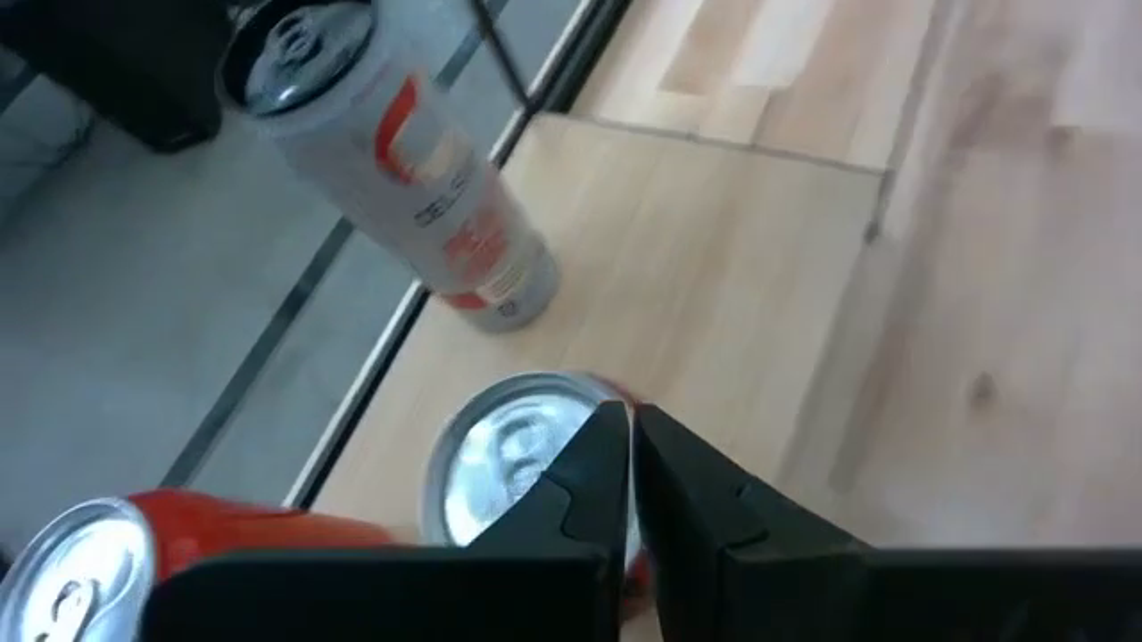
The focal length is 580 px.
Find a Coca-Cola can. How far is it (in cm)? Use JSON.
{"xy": [323, 81], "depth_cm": 15.9}
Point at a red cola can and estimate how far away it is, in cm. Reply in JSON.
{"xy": [513, 427], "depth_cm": 13.5}
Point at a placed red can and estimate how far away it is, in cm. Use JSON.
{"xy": [116, 544], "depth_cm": 15.6}
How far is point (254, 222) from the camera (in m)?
1.759
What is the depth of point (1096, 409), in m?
0.243
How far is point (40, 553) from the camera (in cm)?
16.2
